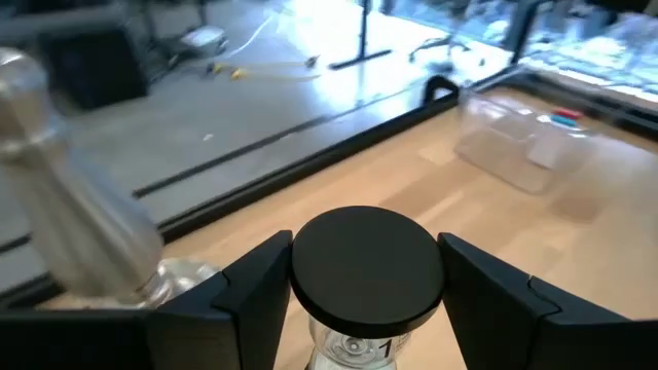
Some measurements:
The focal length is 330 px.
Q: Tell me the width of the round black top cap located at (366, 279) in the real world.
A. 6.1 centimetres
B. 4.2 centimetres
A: B.
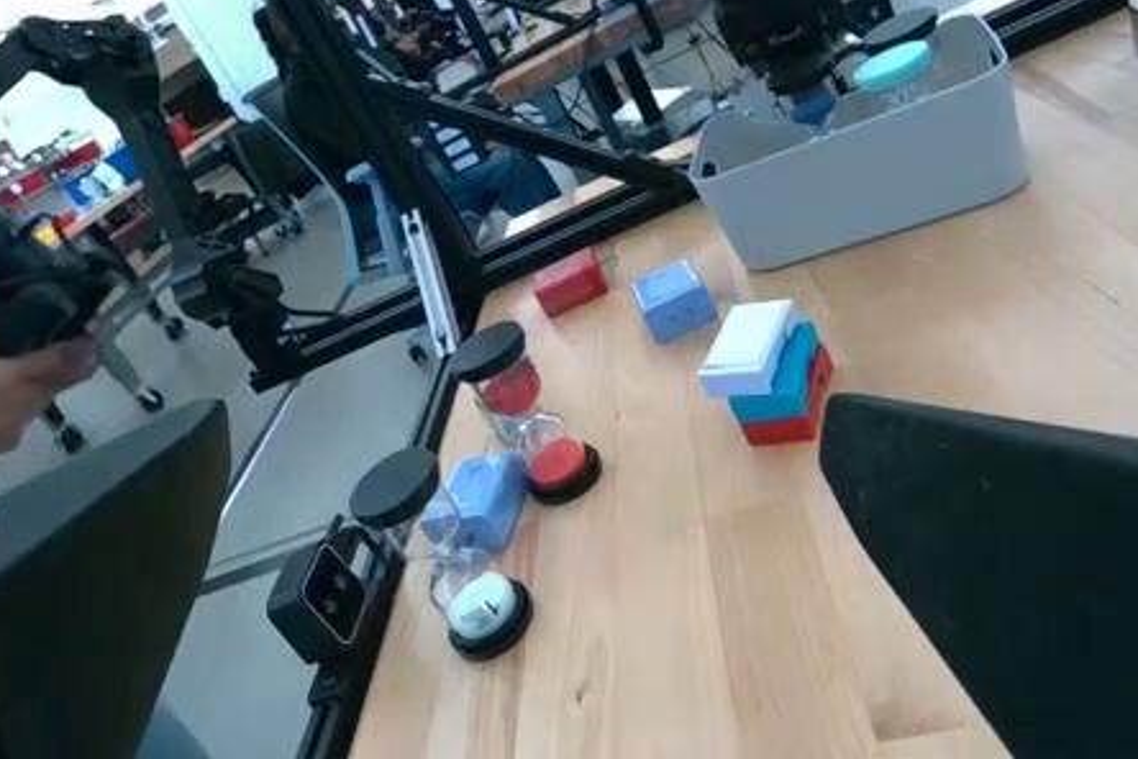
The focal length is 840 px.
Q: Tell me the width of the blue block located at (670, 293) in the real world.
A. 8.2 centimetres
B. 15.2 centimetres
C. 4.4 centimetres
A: C.
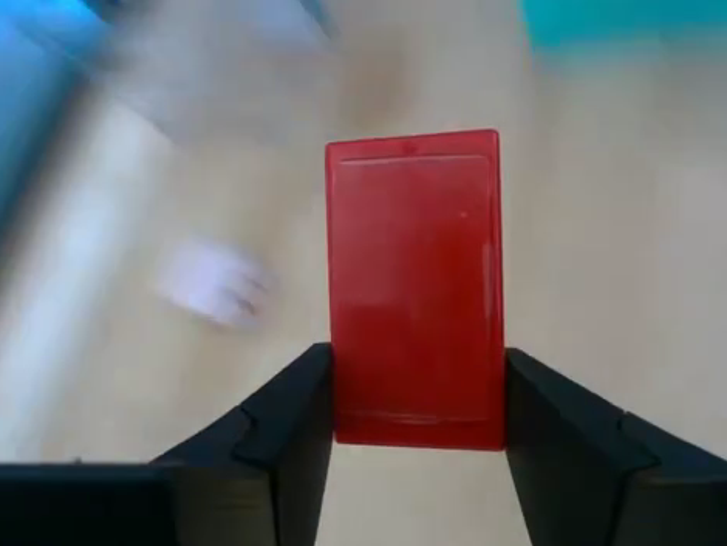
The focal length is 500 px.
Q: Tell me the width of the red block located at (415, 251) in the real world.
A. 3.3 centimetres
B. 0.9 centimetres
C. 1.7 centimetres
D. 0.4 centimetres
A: A.
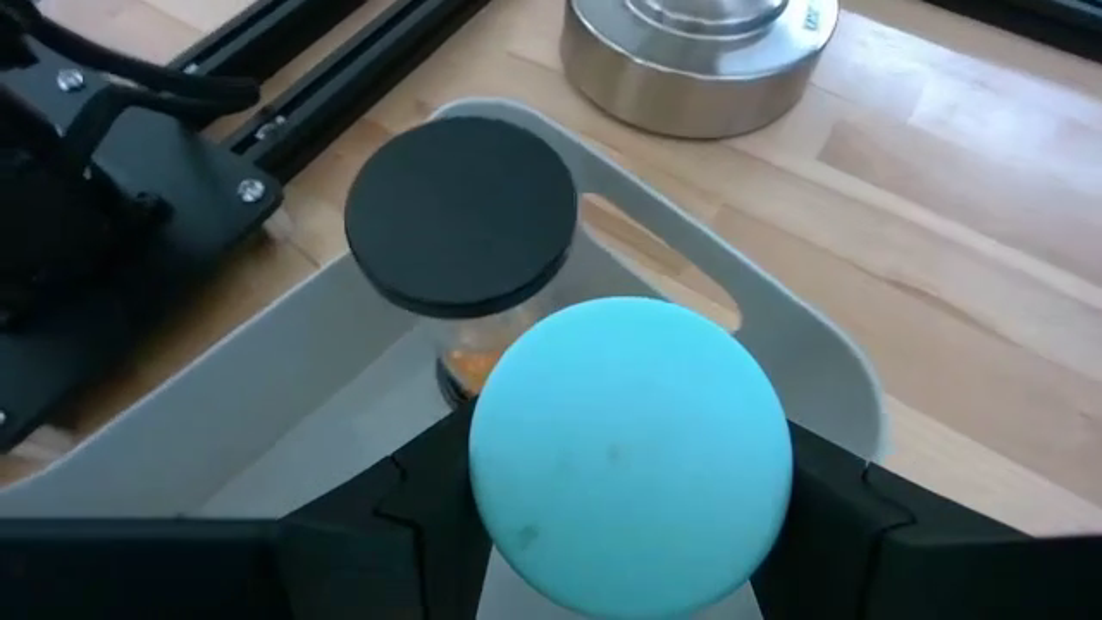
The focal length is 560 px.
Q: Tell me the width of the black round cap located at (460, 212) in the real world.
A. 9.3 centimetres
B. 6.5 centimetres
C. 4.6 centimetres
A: C.
